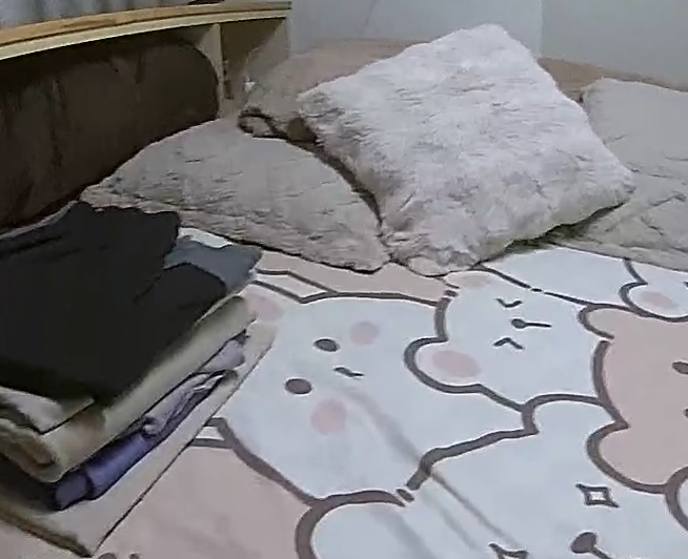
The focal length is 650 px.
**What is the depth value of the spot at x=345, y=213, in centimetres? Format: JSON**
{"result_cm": 83.5}

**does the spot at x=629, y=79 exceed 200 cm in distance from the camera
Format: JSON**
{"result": false}

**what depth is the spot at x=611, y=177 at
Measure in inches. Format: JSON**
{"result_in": 33.9}

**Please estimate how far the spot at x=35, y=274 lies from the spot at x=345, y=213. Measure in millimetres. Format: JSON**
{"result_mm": 440}

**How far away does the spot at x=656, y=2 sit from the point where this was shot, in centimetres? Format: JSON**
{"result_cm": 114.2}

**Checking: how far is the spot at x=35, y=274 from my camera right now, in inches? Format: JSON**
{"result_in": 18.9}

